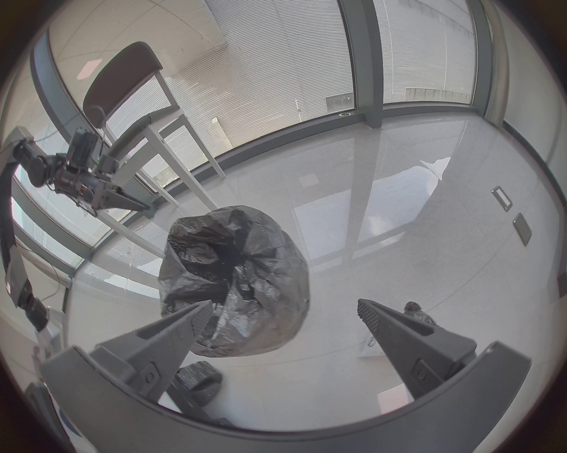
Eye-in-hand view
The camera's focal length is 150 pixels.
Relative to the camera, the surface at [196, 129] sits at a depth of 66.8 centimeters.
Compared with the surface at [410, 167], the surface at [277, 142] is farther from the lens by 28.3 centimeters.
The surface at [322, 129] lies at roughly 72.3 centimeters from the camera.
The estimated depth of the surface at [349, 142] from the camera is 63.5 centimeters.
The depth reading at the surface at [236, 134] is 75.1 centimeters.
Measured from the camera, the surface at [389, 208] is 41.3 centimeters away.
